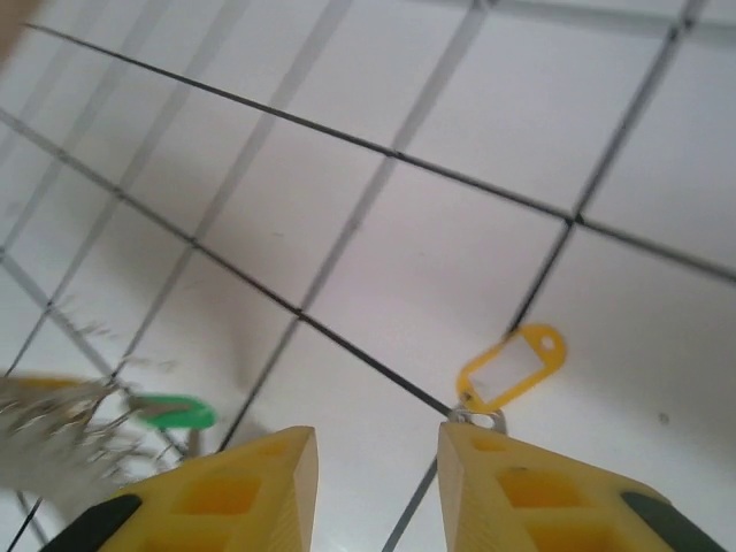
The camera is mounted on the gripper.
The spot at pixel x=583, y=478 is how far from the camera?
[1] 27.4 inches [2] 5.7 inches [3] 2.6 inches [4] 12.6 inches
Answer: [3]
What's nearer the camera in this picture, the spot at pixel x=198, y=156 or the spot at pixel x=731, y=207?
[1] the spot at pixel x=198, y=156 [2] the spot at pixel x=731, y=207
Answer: [2]
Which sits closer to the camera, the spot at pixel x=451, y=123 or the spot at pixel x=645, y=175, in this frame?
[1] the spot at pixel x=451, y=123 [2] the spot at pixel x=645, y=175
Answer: [2]
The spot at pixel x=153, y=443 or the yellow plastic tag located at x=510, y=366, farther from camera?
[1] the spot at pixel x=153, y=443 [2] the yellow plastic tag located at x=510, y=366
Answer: [1]
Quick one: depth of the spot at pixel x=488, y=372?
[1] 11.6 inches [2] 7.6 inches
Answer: [2]
